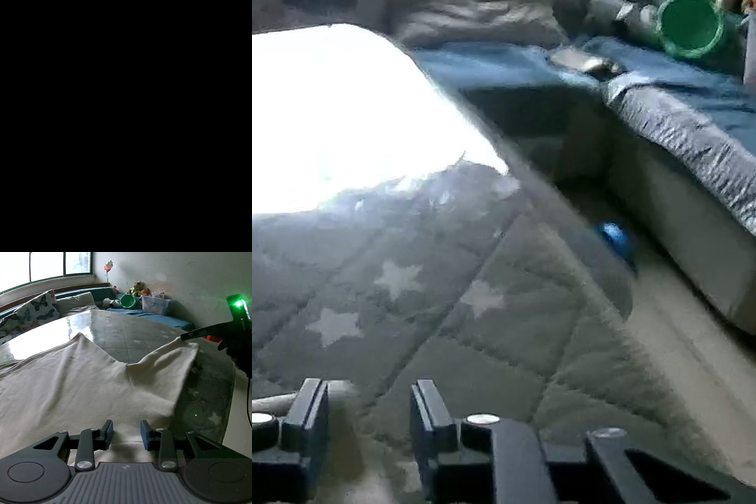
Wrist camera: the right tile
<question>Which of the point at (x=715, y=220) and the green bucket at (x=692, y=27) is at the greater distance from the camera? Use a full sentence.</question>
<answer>Of the pair the point at (x=715, y=220) and the green bucket at (x=692, y=27), the one farther out is the green bucket at (x=692, y=27).</answer>
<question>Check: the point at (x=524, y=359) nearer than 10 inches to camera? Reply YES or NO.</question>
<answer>YES</answer>
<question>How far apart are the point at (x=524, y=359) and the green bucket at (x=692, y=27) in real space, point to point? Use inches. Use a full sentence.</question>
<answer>A string stretched from the point at (x=524, y=359) to the green bucket at (x=692, y=27) would measure 71.3 inches.</answer>
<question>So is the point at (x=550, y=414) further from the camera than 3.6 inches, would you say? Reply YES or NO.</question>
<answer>YES</answer>
